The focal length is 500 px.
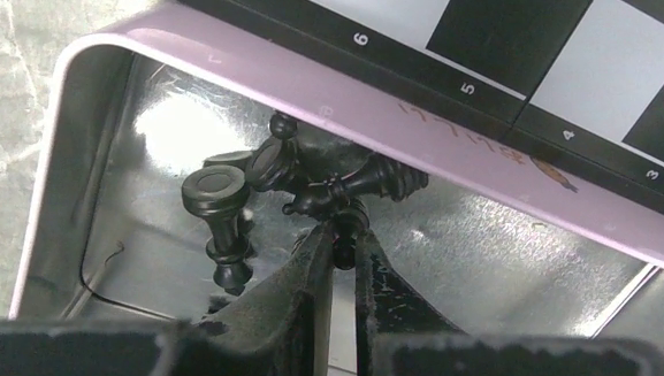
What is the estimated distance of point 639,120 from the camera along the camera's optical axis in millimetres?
134

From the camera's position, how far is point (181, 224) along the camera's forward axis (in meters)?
0.168

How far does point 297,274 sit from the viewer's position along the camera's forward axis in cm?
10.4

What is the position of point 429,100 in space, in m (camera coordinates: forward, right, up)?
(0.133, 0.027, 0.024)

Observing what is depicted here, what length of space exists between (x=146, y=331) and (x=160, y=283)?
0.154m

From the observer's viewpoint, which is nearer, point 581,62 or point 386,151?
point 386,151

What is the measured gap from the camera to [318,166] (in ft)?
0.482

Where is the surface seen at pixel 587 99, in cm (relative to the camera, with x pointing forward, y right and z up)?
(13.2, 7.1, 2.4)

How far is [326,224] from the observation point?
14.7cm

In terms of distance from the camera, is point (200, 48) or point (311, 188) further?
point (311, 188)

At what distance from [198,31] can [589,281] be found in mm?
158

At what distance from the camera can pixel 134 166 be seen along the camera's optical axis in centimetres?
15.8

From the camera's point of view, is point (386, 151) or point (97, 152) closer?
point (386, 151)

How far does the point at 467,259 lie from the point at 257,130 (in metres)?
0.086

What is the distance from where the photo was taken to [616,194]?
145 mm

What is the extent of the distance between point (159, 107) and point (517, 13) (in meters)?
0.103

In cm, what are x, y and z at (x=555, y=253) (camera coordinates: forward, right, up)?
(17.3, 8.0, -2.4)

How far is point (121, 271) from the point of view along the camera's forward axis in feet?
0.583

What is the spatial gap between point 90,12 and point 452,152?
106mm

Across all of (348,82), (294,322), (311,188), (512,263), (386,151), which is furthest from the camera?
(512,263)

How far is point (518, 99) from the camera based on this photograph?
5.20 inches

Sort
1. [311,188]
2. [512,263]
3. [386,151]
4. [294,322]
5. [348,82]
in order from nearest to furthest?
[294,322] → [386,151] → [348,82] → [311,188] → [512,263]
